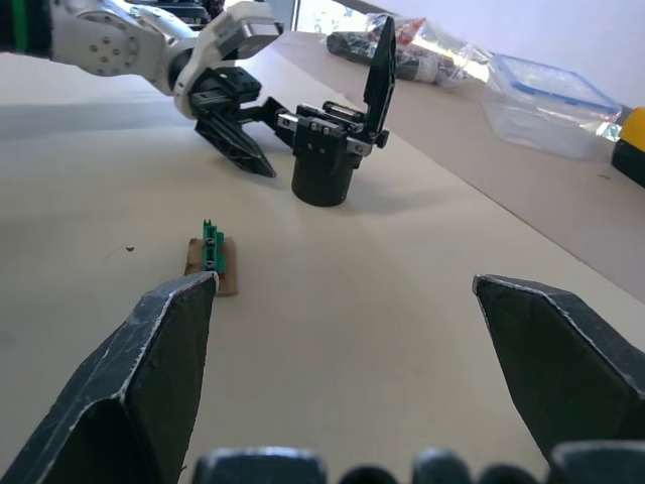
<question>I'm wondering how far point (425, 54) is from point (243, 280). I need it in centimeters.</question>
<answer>60.2 centimeters</answer>
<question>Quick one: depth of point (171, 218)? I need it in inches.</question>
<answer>10.6 inches</answer>
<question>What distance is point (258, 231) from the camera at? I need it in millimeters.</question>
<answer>277 millimeters</answer>
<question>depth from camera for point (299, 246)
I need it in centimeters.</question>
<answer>27.3 centimeters</answer>
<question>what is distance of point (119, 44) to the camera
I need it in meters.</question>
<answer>0.323 meters</answer>
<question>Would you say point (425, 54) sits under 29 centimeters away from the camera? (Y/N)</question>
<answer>N</answer>
